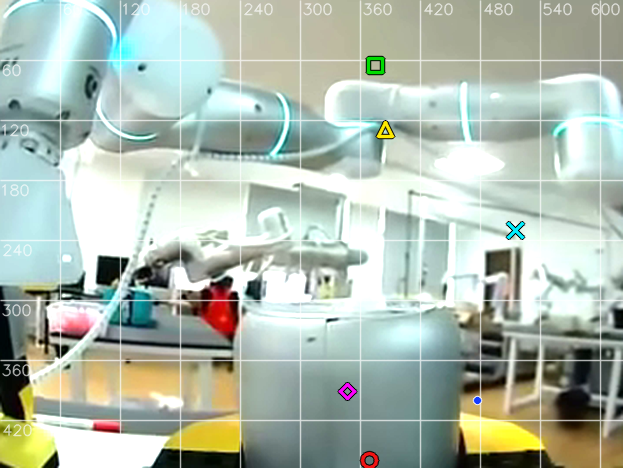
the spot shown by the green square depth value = 257 centimetres.
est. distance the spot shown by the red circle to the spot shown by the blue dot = 372 centimetres.
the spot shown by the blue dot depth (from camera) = 306 centimetres.
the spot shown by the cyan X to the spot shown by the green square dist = 317 centimetres.
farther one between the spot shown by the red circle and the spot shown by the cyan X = The spot shown by the cyan X.
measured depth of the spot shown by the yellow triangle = 57 centimetres.
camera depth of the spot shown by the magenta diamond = 6 centimetres.
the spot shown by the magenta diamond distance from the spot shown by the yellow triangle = 56 centimetres.
